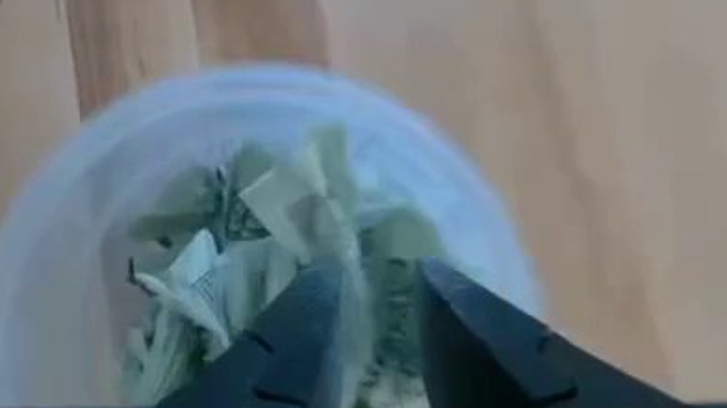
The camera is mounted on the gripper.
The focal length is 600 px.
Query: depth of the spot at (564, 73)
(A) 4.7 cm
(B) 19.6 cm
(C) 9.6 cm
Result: (B) 19.6 cm
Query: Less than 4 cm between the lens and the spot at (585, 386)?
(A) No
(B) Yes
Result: (A) No
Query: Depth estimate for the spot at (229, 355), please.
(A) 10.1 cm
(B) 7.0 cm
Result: (B) 7.0 cm
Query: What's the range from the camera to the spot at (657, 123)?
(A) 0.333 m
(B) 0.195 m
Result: (B) 0.195 m
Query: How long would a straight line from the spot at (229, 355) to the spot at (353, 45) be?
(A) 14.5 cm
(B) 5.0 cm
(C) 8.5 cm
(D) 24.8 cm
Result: (A) 14.5 cm
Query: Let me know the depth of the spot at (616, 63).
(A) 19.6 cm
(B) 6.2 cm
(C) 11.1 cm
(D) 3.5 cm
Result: (A) 19.6 cm
